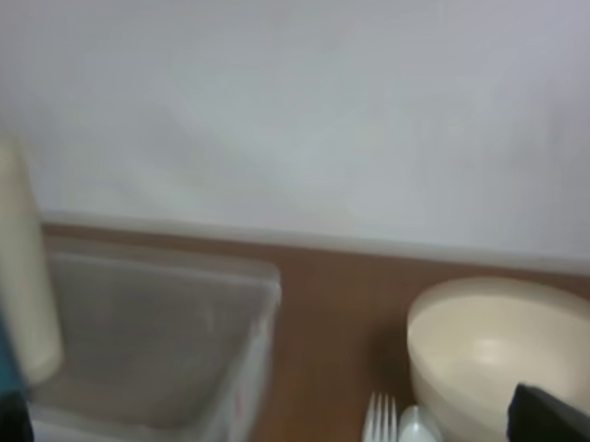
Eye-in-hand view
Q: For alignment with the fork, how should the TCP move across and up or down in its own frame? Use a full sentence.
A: The horizontal and vertical correction to target the fork is 9.2 cm right and 20.9 cm down.
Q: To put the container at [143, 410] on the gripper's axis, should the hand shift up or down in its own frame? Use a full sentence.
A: For pointing at the container at [143, 410], the required vertical shift in the gripper's own frame is down.
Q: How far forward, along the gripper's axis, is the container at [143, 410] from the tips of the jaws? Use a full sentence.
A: The approach-axis offset between the TCP and the container at [143, 410] is 22.7 cm.
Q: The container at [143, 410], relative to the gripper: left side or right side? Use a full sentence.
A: Compared with the jaws, the container at [143, 410] is off to the left.
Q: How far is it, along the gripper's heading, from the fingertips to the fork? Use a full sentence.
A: The forward distance from the fingertips along the approach axis to the fork is 19.3 cm.
